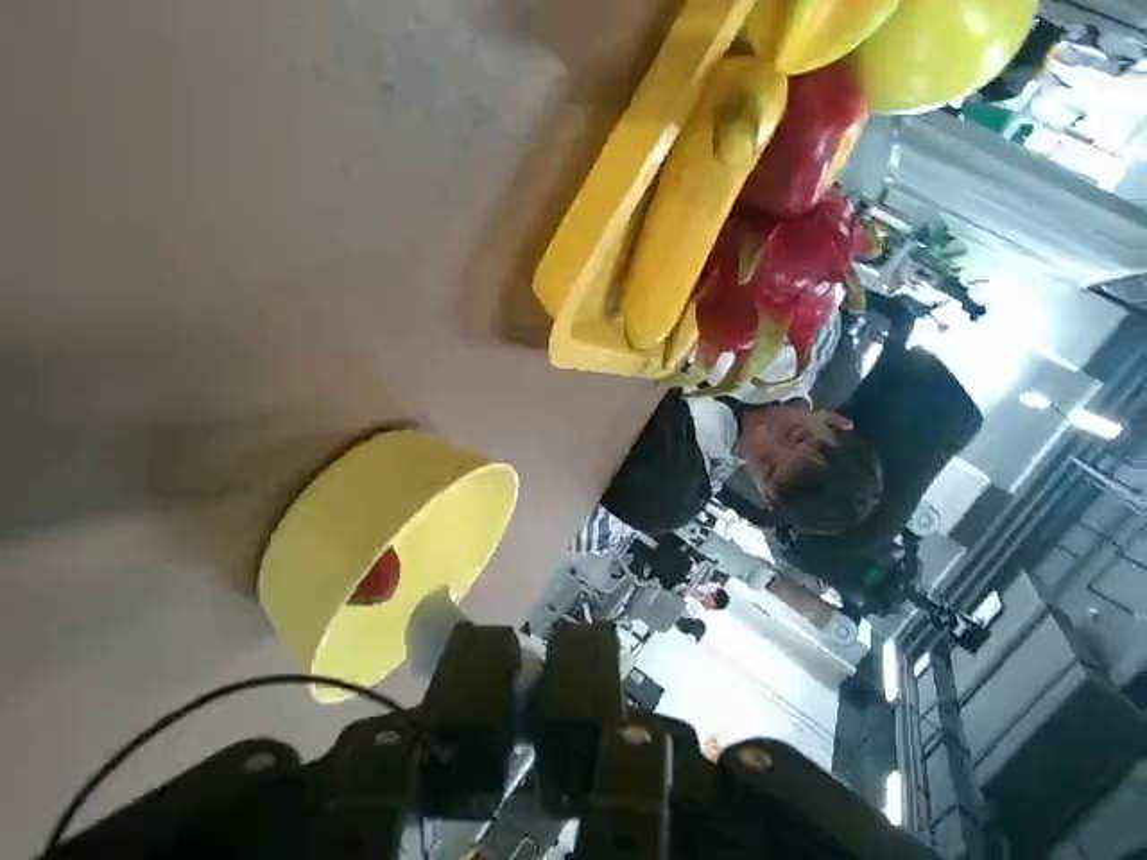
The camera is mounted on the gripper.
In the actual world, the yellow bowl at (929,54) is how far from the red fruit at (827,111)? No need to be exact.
0.07 m

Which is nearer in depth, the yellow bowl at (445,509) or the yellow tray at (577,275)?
the yellow tray

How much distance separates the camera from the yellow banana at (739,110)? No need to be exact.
0.24 m

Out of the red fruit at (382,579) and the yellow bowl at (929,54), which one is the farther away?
the yellow bowl

